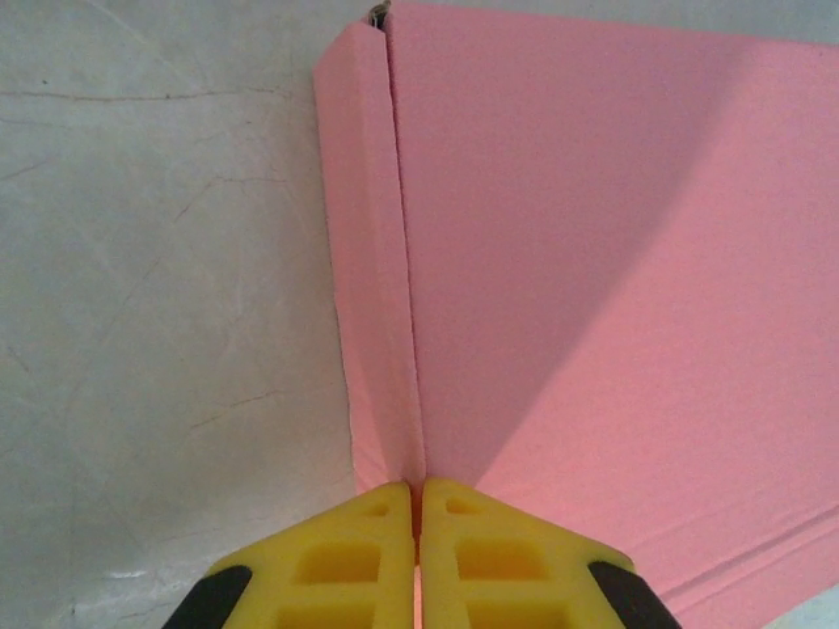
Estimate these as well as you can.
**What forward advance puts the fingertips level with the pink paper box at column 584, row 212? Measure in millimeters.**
about 46 millimeters

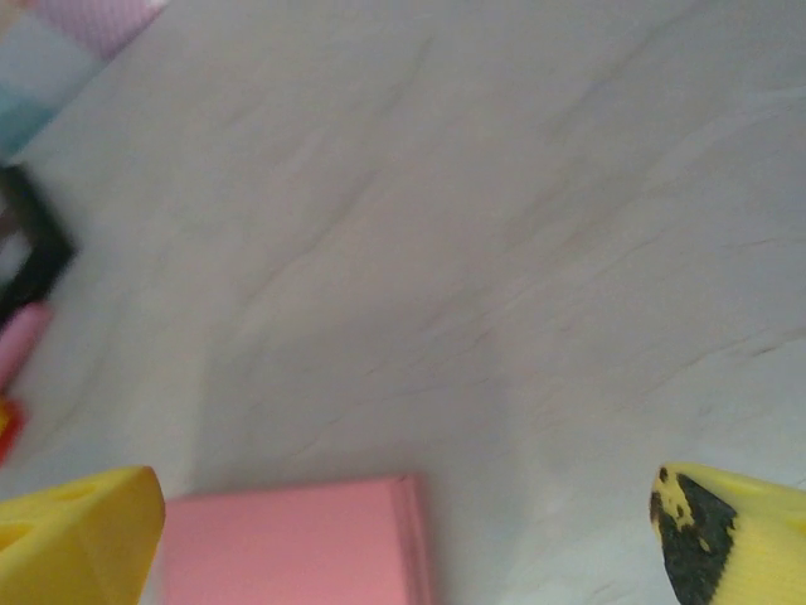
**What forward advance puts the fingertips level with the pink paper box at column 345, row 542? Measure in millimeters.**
about 126 millimeters

